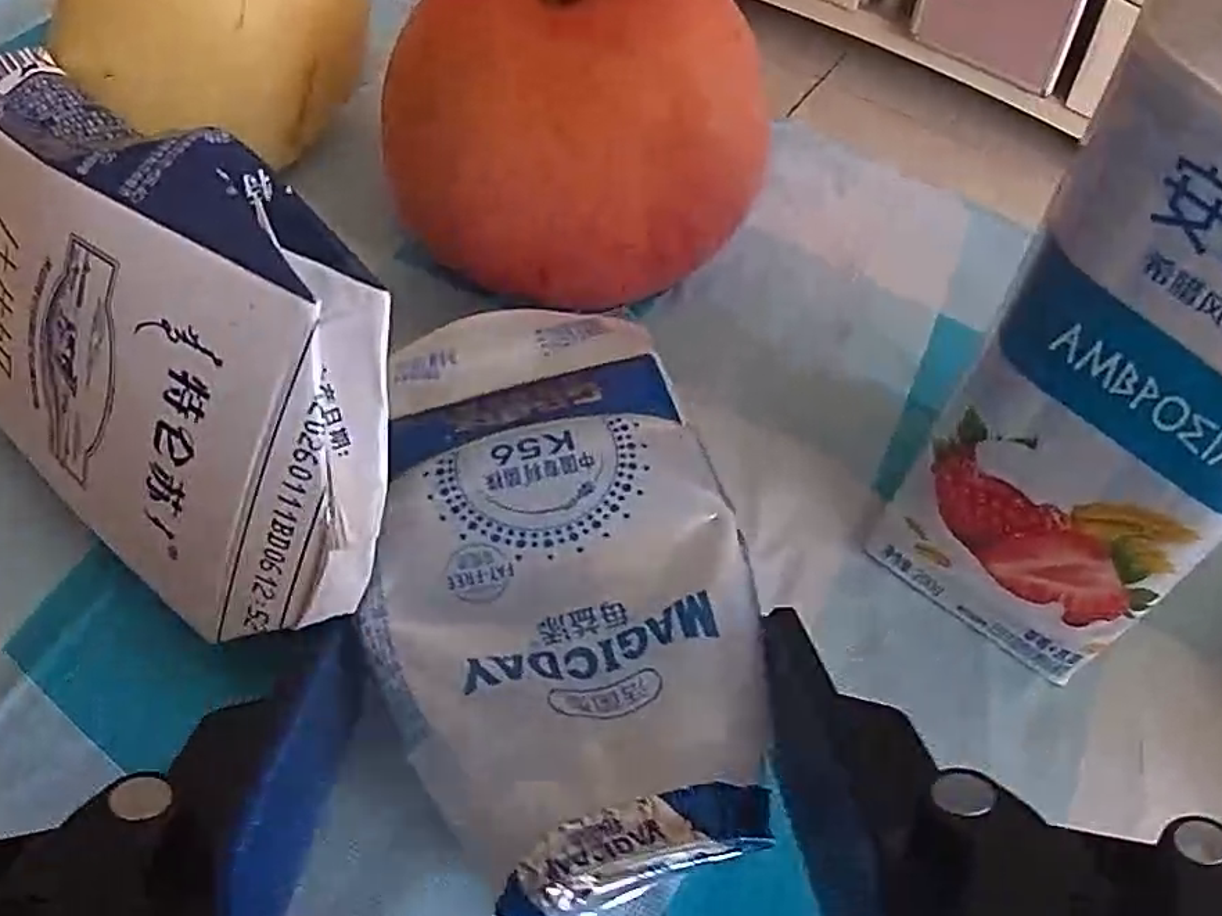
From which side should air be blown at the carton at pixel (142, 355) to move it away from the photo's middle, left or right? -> Right.
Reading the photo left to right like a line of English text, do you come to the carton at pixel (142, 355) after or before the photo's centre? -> Before.
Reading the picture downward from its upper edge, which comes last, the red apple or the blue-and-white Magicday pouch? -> The blue-and-white Magicday pouch.
